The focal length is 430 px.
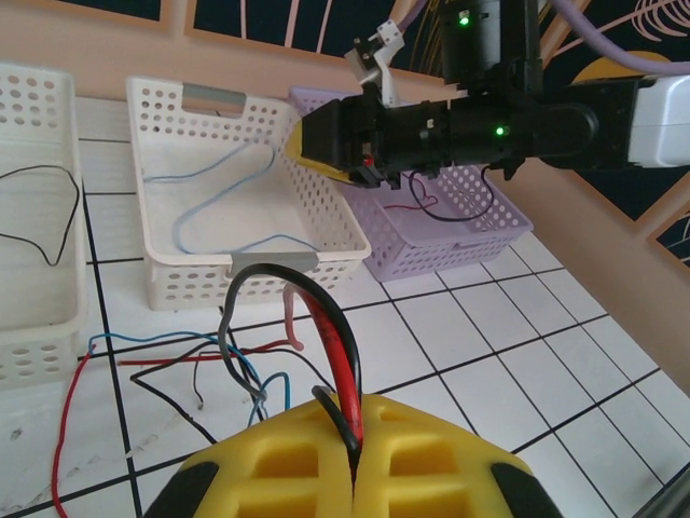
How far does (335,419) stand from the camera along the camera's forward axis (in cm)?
7.5

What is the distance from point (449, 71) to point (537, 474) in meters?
0.38

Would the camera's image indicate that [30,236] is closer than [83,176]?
Yes

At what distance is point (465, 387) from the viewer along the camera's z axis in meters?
0.46

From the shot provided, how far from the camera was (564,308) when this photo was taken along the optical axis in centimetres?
64.0

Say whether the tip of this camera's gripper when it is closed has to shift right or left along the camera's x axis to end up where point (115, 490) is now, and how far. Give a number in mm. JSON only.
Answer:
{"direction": "left", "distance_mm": 153}

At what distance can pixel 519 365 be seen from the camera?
0.51m

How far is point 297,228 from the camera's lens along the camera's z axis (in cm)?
53.2

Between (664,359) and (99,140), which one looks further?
(664,359)

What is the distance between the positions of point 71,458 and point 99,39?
49.3 cm

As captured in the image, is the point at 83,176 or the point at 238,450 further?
the point at 83,176

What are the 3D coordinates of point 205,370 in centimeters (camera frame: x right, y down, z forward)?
(-11.7, 9.3, 36.3)

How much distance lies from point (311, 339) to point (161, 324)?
14.0 centimetres

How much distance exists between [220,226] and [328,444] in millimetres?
444

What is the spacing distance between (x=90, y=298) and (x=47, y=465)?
0.14 m

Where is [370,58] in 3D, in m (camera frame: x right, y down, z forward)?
(0.024, -0.178, 0.372)

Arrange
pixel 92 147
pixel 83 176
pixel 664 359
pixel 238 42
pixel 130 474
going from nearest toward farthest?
pixel 130 474
pixel 83 176
pixel 92 147
pixel 238 42
pixel 664 359

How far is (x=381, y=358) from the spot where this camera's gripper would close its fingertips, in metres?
0.36

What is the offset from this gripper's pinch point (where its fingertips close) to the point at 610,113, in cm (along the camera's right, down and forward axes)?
(17.2, -13.0, 17.9)

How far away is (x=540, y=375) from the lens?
20.29 inches

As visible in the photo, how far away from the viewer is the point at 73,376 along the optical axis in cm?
32.0

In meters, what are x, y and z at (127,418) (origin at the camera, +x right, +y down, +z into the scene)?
(-0.160, 0.116, 0.314)

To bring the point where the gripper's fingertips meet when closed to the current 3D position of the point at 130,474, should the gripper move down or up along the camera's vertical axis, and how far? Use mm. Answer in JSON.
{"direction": "down", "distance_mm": 112}

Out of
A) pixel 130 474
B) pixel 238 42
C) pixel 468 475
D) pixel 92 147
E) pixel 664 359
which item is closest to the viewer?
pixel 468 475

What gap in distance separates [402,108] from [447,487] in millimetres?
344

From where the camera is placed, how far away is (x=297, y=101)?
0.62m

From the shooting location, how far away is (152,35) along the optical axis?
0.55 metres
